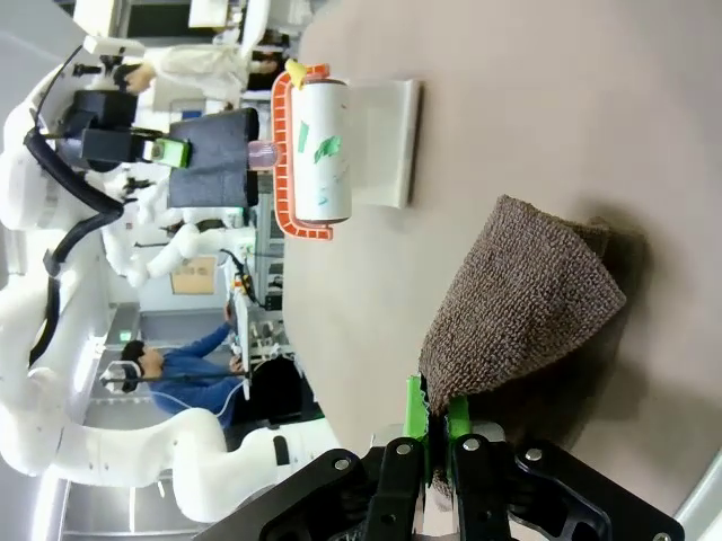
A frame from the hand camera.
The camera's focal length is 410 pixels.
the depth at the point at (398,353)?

About 0.36 metres.

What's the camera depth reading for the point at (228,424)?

2.12 metres from the camera.

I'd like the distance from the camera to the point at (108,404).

It's 3.77 metres away.

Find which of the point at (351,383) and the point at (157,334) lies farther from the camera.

The point at (157,334) is the farther one.

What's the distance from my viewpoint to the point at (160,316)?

Somewhere near 5.15 metres.

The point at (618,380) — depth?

That's 0.15 metres.

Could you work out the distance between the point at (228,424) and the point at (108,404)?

I get 2.61 metres.

